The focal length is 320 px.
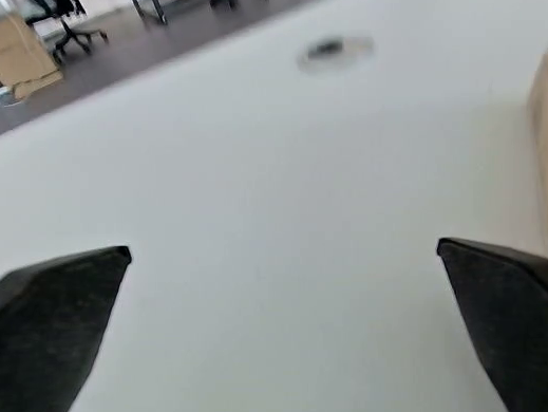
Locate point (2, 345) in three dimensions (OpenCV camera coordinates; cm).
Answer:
(-4.6, 2.4, 5.1)

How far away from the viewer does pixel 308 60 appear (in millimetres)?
315

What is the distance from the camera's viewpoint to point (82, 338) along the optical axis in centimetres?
7.1

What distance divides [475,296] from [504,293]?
0.038ft

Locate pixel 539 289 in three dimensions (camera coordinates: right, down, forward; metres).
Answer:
(0.050, 0.016, 0.060)

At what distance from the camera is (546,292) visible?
0.192ft

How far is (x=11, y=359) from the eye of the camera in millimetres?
52

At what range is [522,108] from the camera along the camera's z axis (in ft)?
0.64

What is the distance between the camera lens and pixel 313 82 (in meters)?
0.28

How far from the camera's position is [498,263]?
0.07 metres

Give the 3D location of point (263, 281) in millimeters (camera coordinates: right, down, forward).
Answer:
(-5, 35, 145)

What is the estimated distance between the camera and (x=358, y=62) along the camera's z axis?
292mm

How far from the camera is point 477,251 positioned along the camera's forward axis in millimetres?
80
